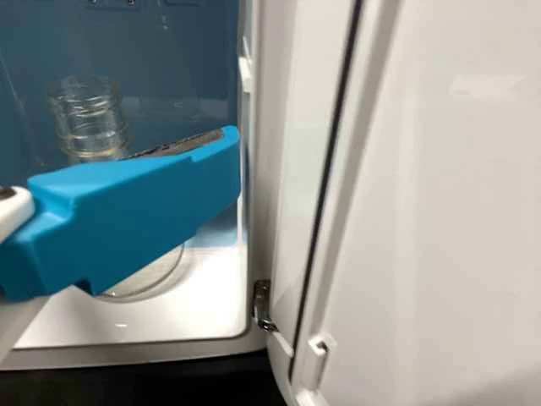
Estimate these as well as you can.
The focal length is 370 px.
What's the distance from my viewpoint to the spot at (473, 270) (inches)? Round it. Answer: Close to 4 inches.
Give the 3D distance separating the flask at (85, 118) and the door at (439, 204). In inches, please. Round it. Answer: Just about 7 inches.
Looking at this photo, is the door at (439, 204) farther from the camera than the flask at (85, 118)? Answer: no
Distance from camera to the spot at (494, 286): does it exceed 2 inches? Answer: yes
Tell me the distance from the viewpoint to the spot at (473, 154). In inches, please. Round it. Answer: Approximately 3 inches.
Checking: how far is the spot at (117, 110) from my camera right now (inches)? Round it. Answer: Depth: 8 inches.
Please report the distance between the lens and the spot at (368, 386). In inches, please. Round it. Answer: Approximately 6 inches.
